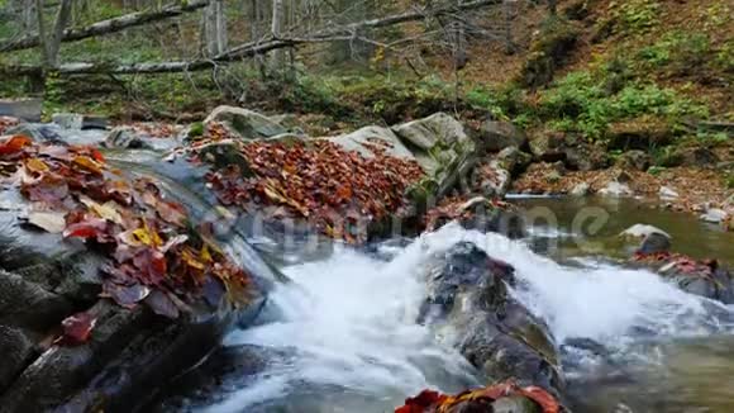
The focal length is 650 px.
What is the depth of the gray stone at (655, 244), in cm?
746.5
